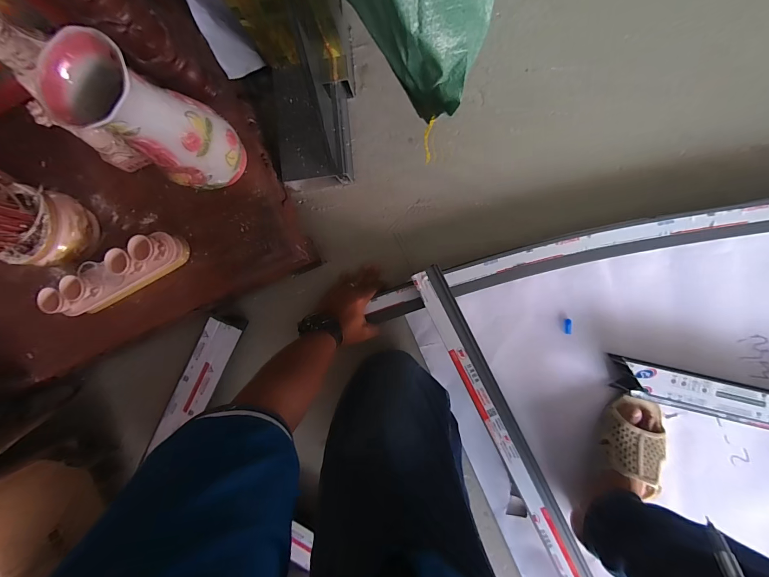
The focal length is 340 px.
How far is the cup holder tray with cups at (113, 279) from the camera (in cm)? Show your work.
Edge pixels: (45, 313), (181, 238)
True span ≈ 25.9 cm
Apparent span = √((181 − 45)² + (313 − 238)²) = 155 px
Distance = focal length × true span / apparent span = 340 × 25.9 / 155 = 56.8 cm
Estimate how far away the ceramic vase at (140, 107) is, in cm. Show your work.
Edge pixels: (42, 49), (235, 182)
True span ≈ 31.3 cm
Apparent span = √((235 − 42)² + (182 − 49)²) = 234 px
Distance = focal length × true span / apparent span = 340 × 31.3 / 234 = 45.5 cm
